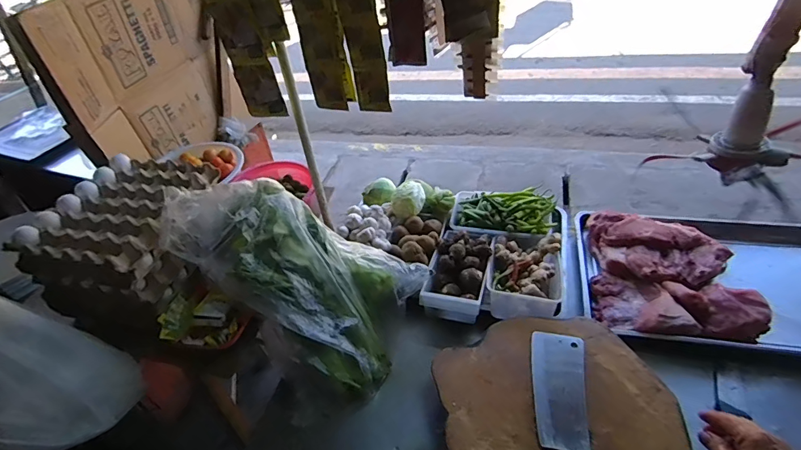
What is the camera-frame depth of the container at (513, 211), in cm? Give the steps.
Edge pixels: (453, 210), (557, 210)
True size parallel to the image plane ~ 28.0 cm
Size in pixels = 557 - 453 = 104 px
Focal length ~ 420 px
Distance from the camera = focal length * true size / size in pixels = 420 * 28.0 / 104 = 113.1 cm
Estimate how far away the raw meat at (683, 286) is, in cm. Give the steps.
Edge pixels: (589, 286), (770, 307)
True size parallel to the image plane ~ 42.4 cm
Size in pixels = sqrt((770 - 589)**2 + (307 - 286)**2) = 182 px
Distance from the camera = focal length * true size / size in pixels = 420 * 42.4 / 182 = 97.8 cm
